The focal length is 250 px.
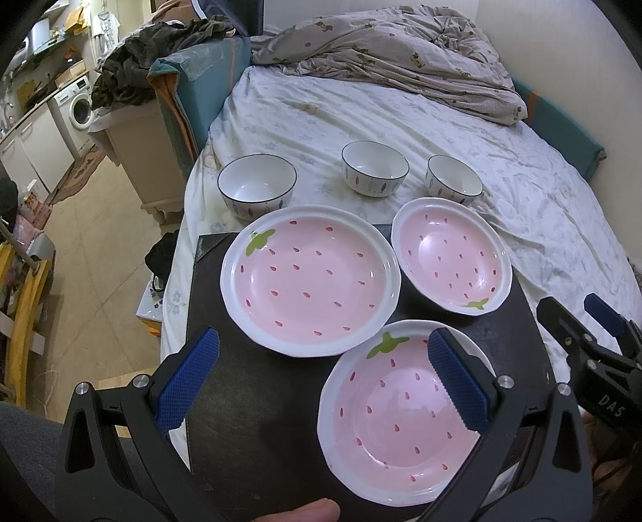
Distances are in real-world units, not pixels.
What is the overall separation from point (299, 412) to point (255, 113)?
60.7 cm

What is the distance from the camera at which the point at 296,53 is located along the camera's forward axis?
81.6cm

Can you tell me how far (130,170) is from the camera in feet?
2.062

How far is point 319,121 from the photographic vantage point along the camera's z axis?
0.513 m

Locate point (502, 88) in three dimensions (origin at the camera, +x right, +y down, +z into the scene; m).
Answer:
(0.777, -0.732, 0.657)

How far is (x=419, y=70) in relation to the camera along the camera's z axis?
28.49 inches

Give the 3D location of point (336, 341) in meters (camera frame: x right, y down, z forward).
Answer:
(0.013, 0.078, 0.222)

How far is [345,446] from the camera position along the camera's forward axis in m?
0.175

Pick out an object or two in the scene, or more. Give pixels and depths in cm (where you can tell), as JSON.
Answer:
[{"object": "teal headboard", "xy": [193, 80], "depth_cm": 32.2}, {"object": "black board", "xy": [249, 402], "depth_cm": 21.1}, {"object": "tiled floor", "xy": [100, 257]}, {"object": "washing machine", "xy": [78, 107]}]

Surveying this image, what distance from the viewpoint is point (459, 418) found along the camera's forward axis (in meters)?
0.193

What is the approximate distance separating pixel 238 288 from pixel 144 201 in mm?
850

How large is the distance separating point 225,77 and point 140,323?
2.795 feet

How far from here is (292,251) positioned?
30.9 centimetres

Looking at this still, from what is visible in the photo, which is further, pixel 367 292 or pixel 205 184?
pixel 205 184

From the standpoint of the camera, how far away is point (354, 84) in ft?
2.535

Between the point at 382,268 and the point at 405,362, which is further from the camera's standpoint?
the point at 382,268

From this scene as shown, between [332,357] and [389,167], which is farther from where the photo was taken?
[389,167]

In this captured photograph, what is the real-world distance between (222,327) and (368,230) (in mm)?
208
